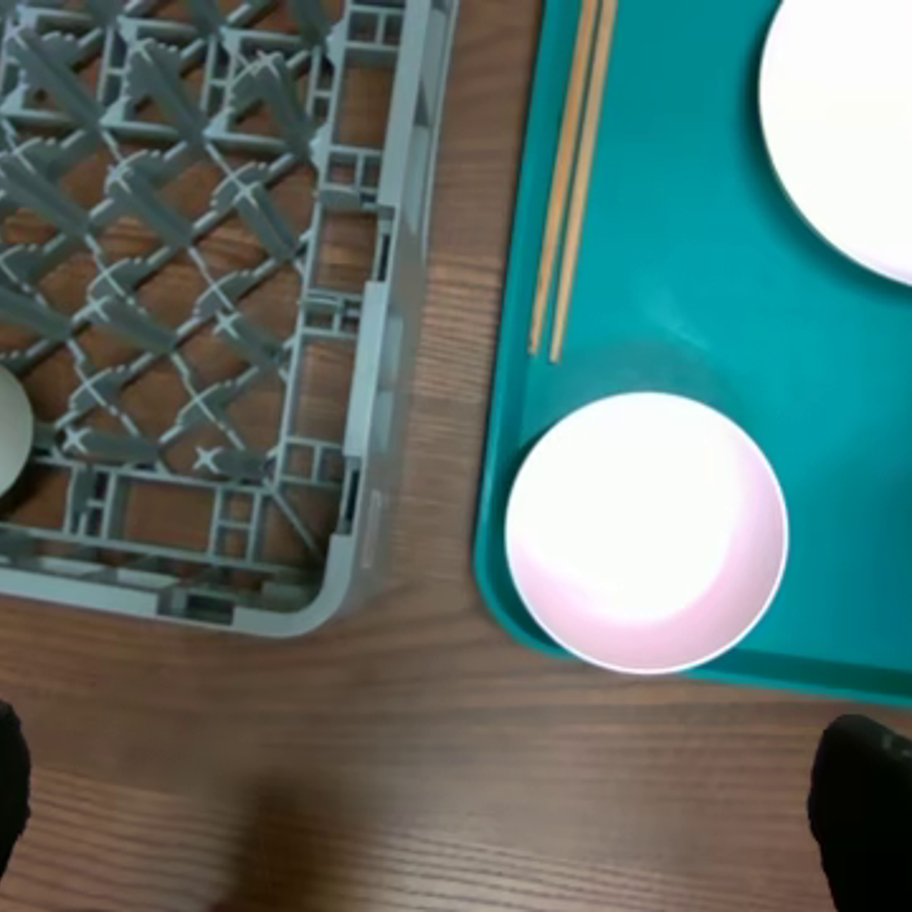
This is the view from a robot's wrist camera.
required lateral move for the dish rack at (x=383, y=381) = left
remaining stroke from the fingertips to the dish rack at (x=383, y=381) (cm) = 23.9
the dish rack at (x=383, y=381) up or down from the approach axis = down
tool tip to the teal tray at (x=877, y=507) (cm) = 37.0
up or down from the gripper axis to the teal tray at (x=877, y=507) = down
